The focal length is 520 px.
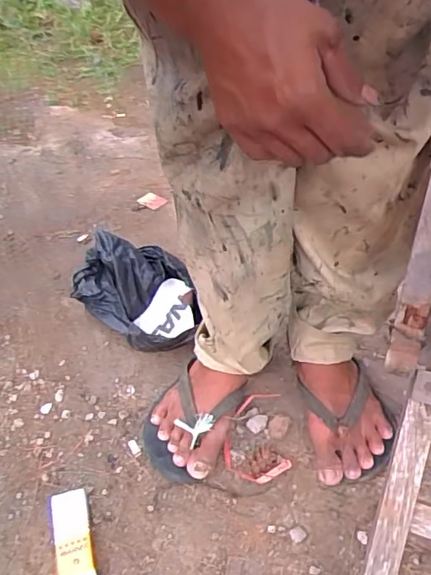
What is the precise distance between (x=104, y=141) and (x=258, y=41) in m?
1.20

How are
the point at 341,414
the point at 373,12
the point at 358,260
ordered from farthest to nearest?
the point at 341,414, the point at 358,260, the point at 373,12

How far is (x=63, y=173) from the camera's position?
53.62 inches

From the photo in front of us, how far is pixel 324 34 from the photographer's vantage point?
35.8cm

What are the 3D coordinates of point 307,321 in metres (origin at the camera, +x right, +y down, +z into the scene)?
(0.120, 0.044, 0.685)

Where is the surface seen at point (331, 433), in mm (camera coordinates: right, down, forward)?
(148, 186, 668)

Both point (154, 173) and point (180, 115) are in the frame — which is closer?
point (180, 115)

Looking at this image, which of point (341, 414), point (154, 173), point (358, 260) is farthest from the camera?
point (154, 173)

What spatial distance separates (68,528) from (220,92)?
0.51 m

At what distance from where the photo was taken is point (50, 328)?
88.3 cm

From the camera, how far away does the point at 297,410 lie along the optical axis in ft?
2.45

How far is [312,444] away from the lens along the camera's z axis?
68.5cm

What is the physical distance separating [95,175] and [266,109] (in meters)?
1.02

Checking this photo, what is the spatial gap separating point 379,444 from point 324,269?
0.25 meters

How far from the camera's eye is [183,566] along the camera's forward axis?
0.60 meters

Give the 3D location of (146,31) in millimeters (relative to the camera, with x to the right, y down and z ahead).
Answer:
(-67, -250, 511)

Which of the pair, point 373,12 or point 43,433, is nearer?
point 373,12

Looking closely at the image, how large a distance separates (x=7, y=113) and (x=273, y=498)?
5.163ft

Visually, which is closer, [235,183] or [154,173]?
[235,183]

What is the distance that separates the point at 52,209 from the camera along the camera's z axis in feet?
3.90

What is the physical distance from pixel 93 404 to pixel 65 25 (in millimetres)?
2200

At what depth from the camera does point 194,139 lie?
49.9 centimetres

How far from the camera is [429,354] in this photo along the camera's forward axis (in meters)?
0.50
